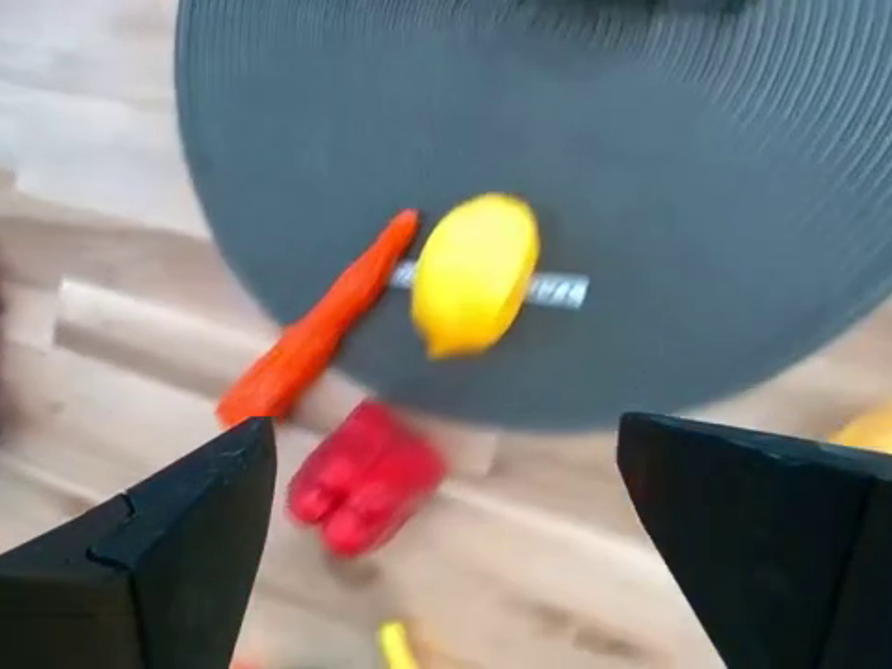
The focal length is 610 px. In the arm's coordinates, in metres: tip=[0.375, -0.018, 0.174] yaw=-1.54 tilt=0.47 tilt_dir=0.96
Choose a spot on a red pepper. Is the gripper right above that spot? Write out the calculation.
Red pepper: at (368, 476)
Where the gripper would land: (567, 347)
Error right in the image ≈ -0.070 m
Error up in the image ≈ -0.050 m
Image right, in the arm's axes = (cos(yaw), sin(yaw)) = (cos(-1.54), sin(-1.54)) = (0.031, -1.000)
Image up, in the arm's axes = (-sin(yaw), cos(yaw)) = (1.000, 0.031)
Move = error right * image right + error up * image up = -0.070 * (0.031, -1.000) + (-0.050) * (1.000, 0.031) = (-0.052, 0.068) m
Target = tip + move = (0.375, -0.018) + (-0.052, 0.068) = (0.323, 0.050) m
Length of the move = sqrt((-0.052)^2 + 0.068^2) = 0.086 m
Lined up (within 0.02 m)? 0.086 >= 0.02, so no
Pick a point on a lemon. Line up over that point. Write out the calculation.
Lemon: at (480, 253)
Where the gripper would land: (567, 347)
Error right in the image ≈ -0.031 m
Error up in the image ≈ 0.041 m
Image right, in the arm's axes = (cos(yaw), sin(yaw)) = (cos(-1.54), sin(-1.54)) = (0.031, -1.000)
Image up, in the arm's axes = (-sin(yaw), cos(yaw)) = (1.000, 0.031)
Move = error right * image right + error up * image up = -0.031 * (0.031, -1.000) + 0.041 * (1.000, 0.031) = (0.040, 0.032) m
Target = tip + move = (0.375, -0.018) + (0.040, 0.032) = (0.415, 0.014) m
Length of the move = sqrt(0.040^2 + 0.032^2) = 0.051 m
Lined up already (within 0.02 m)? 0.051 >= 0.02, so no
